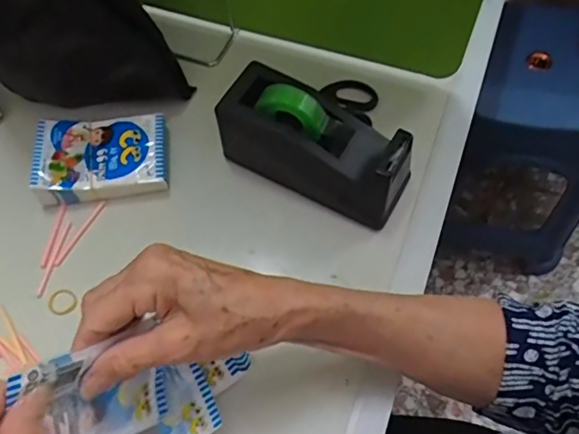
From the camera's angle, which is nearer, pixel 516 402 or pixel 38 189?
pixel 516 402

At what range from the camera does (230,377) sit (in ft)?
1.183

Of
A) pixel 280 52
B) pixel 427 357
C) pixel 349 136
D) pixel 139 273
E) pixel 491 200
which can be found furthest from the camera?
pixel 491 200

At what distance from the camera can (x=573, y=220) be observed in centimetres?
100.8

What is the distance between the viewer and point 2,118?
0.484 m

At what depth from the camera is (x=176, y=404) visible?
1.153ft

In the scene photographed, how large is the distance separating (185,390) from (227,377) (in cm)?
2.9

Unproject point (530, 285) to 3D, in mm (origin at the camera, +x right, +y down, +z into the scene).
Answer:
(498, 142, 1095)

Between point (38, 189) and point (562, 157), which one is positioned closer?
point (38, 189)

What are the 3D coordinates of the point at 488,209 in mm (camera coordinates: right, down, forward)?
(437, -17, 1165)

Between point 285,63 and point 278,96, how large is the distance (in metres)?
0.142

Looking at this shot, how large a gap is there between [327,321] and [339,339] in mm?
18

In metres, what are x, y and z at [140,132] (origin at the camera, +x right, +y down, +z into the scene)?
(-0.127, -0.072, 0.450)

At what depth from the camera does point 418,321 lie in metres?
0.319

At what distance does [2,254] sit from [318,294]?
1.291 ft

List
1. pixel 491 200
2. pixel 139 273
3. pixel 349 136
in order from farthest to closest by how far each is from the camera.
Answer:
pixel 491 200
pixel 349 136
pixel 139 273

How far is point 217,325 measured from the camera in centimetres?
27.5

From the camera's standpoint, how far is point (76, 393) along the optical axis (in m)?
0.284

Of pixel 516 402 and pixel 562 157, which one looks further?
pixel 562 157

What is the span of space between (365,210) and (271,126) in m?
0.097

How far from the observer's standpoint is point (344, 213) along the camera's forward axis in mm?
429

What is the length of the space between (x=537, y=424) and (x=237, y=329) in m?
0.215

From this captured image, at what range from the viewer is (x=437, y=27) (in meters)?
0.529
